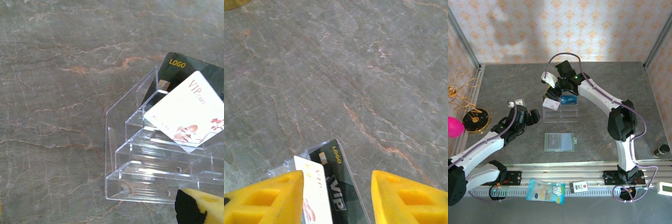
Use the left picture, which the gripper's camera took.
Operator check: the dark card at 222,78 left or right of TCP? right
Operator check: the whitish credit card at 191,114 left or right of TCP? right
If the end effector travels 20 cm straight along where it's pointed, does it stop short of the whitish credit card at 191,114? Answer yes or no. no
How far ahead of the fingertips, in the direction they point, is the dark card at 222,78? approximately 11.4 cm
